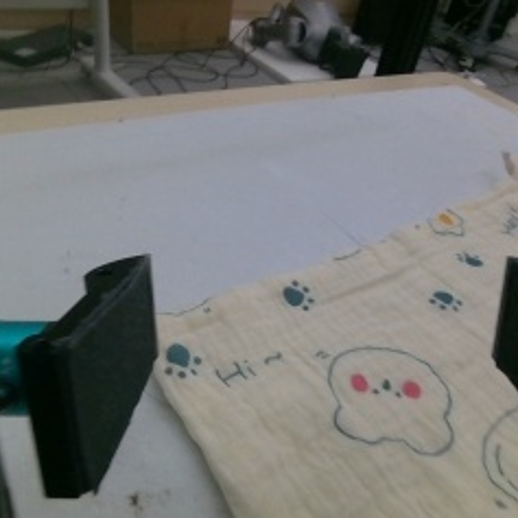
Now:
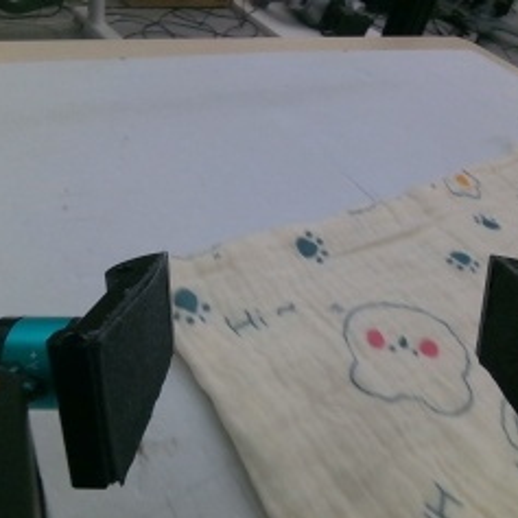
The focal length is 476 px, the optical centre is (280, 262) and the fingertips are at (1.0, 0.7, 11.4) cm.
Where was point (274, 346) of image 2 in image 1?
[261, 395]
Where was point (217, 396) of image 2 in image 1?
[206, 447]
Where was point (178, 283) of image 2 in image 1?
[170, 337]
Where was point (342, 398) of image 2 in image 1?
[326, 444]
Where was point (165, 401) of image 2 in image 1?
[159, 452]
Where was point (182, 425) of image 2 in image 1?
[175, 476]
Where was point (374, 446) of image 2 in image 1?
[357, 490]
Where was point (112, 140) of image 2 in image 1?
[111, 202]
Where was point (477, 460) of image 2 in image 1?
[457, 498]
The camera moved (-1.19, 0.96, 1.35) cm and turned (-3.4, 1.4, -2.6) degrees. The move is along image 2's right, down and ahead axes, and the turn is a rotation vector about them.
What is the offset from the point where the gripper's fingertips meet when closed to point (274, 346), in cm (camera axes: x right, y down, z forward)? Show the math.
In image 1: (261, 395)
Lens distortion: small
Corrected for the turn = (261, 395) rotated by (3.4, -1.4, 2.6) degrees = (244, 364)
Disparity in x = 244 - 274 = -30 px
Pixels from centre = 244 - 280 = -36 px
Depth = (focal length · move right - pixels from centre · move ahead) / disparity = (476 · (-1.19) - (-36) · 1.35) / (-30) = (-566.44 - (-48.6)) / (-30) = -517.84 / (-30) = 17.3 cm
Right of the camera = (x - centre x) · depth / focal length = (274 - 280) · 17.3 / 476 = -0.2 cm
Down from the camera = (y - centre y) · depth / focal length = (346 - 262) · 17.3 / 476 = 3.1 cm
Offset = (right, down, depth) - fingertips = (-0.2, 3.1, 17.3) - (1.0, 0.7, 11.4) = (-1.2, 2.4, 5.9) cm
Would the fingertips close on that exact spot? no
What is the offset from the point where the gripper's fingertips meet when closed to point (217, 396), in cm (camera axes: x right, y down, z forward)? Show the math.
In image 1: (206, 447)
Lens distortion: small
Corrected for the turn = (206, 447) rotated by (3.4, -1.4, 2.6) degrees = (188, 412)
Disparity in x = 188 - 217 = -29 px
Pixels from centre = 188 - 280 = -92 px
Depth = (focal length · move right - pixels from centre · move ahead) / disparity = (476 · (-1.19) - (-92) · 1.35) / (-29) = (-566.44 - (-124.2)) / (-29) = -442.24 / (-29) = 15.2 cm
Right of the camera = (x - centre x) · depth / focal length = (217 - 280) · 15.2 / 476 = -2.0 cm
Down from the camera = (y - centre y) · depth / focal length = (396 - 262) · 15.2 / 476 = 4.3 cm
Offset = (right, down, depth) - fingertips = (-2.0, 4.3, 15.2) - (1.0, 0.7, 11.4) = (-3.0, 3.6, 3.8) cm
Would the fingertips close on that exact spot? no
